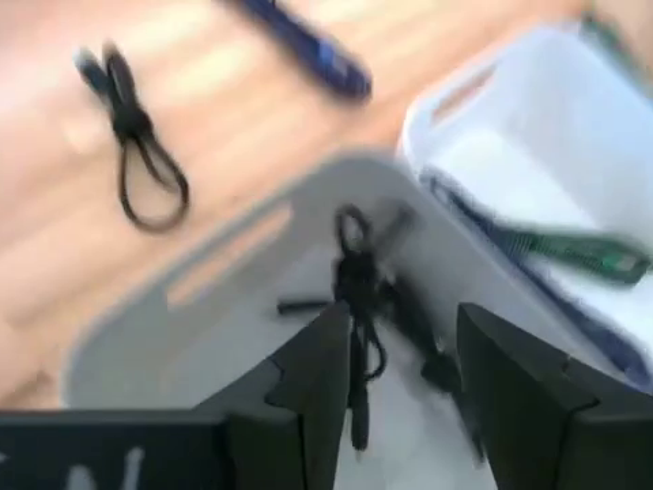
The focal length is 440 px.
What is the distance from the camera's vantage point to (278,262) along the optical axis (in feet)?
0.680

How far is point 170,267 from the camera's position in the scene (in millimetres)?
145

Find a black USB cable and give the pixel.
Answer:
[357, 289]

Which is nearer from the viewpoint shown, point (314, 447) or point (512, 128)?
point (314, 447)

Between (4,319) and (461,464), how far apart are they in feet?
0.721

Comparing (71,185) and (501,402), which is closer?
(501,402)

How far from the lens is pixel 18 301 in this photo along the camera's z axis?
21.0 cm

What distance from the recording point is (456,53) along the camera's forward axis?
314mm

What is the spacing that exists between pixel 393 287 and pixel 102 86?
186 mm

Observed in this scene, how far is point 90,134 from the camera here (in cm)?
24.6

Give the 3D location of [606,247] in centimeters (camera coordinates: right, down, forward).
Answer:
(16.6, 0.1, 24.6)

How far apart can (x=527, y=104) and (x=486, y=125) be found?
0.028 metres

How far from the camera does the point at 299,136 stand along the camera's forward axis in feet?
0.872

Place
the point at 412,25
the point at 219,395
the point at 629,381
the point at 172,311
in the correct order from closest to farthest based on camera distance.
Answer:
the point at 219,395
the point at 172,311
the point at 629,381
the point at 412,25

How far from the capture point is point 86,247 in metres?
0.224

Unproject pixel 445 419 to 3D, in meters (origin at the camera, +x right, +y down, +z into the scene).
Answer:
(0.060, 0.087, 0.213)

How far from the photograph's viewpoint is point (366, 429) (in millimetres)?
201

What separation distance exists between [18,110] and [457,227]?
23.4 centimetres

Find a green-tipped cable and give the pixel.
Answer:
(567,251)
